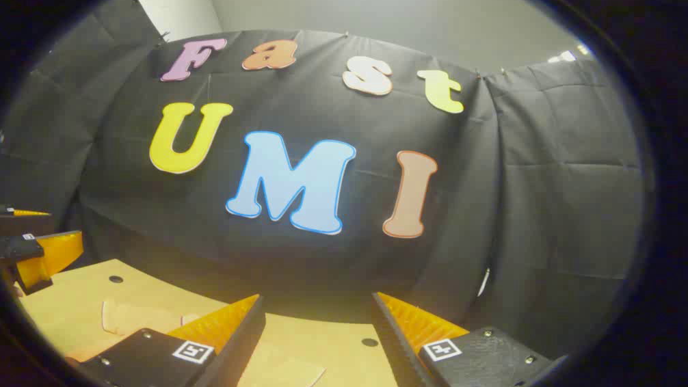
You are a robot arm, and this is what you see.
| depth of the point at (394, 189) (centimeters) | 68 |
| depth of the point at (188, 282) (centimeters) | 53 |
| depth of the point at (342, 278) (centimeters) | 64 |
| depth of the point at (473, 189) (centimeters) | 71 |
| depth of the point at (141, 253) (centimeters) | 48 |
